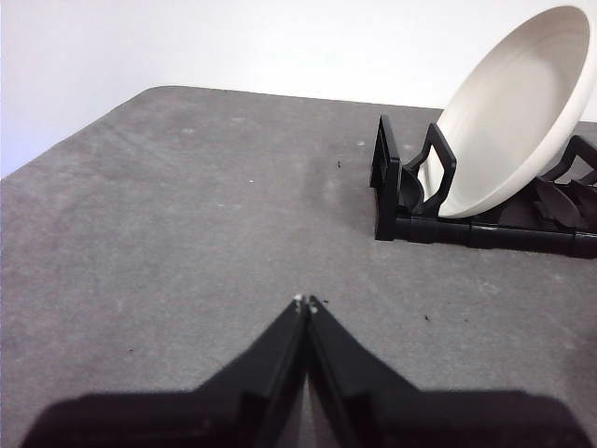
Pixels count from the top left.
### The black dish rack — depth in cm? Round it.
Roughly 41 centimetres.

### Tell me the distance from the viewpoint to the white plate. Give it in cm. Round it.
Roughly 39 centimetres.

